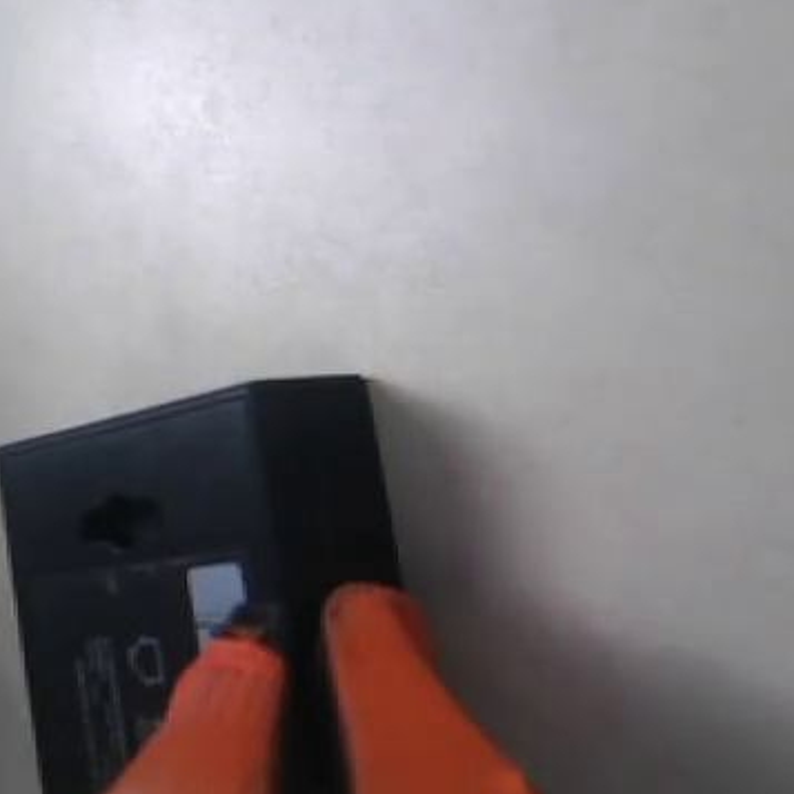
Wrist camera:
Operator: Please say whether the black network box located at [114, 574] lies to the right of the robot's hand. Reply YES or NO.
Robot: NO
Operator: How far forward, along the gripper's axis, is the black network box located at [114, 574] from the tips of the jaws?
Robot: 14 millimetres
